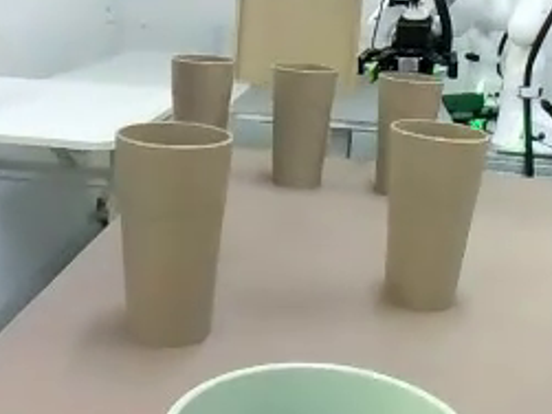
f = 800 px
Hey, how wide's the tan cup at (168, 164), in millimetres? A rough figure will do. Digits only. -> 73
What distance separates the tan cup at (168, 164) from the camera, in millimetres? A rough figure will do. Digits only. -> 544
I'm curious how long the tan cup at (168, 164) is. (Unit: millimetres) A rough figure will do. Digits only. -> 175
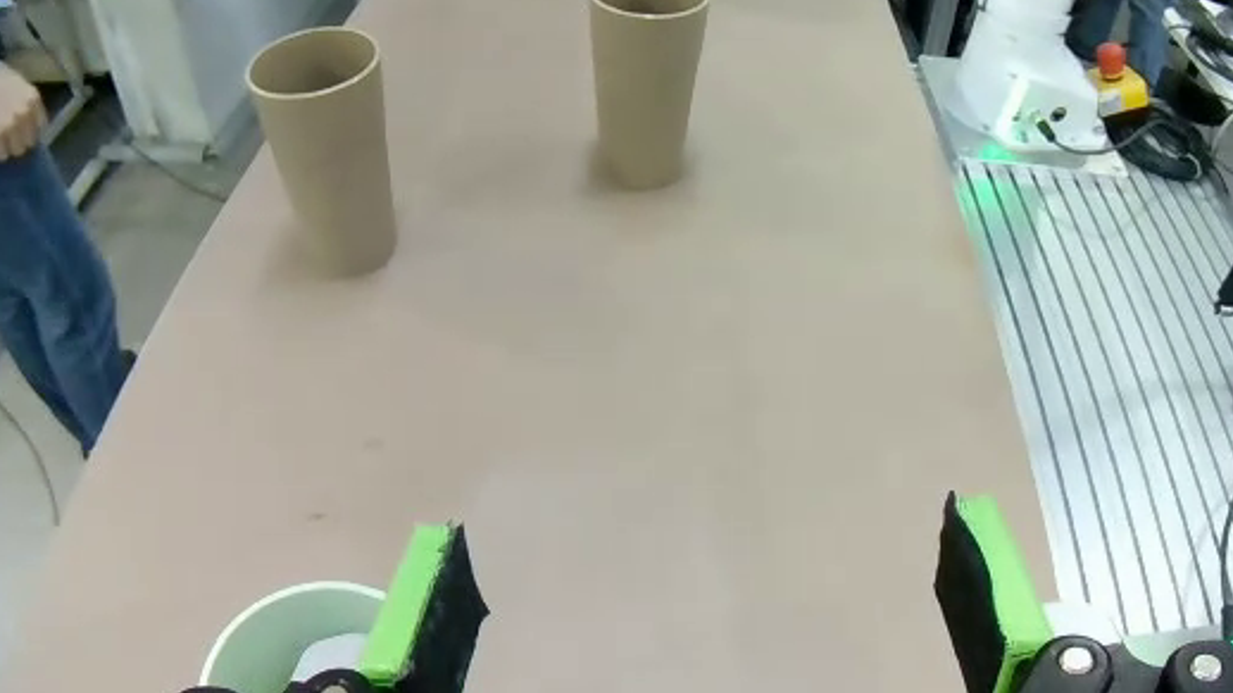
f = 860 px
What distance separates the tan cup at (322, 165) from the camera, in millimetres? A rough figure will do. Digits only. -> 529
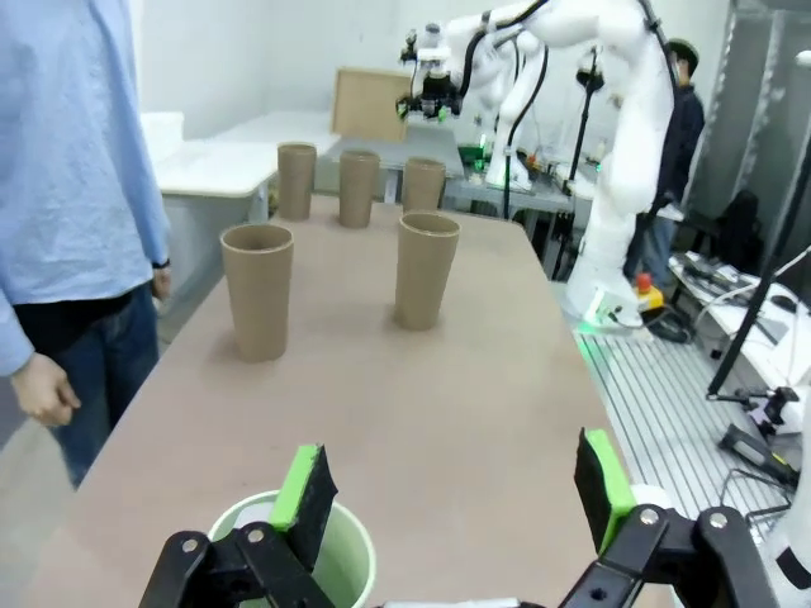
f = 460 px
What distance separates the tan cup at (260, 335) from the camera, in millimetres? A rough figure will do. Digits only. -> 558
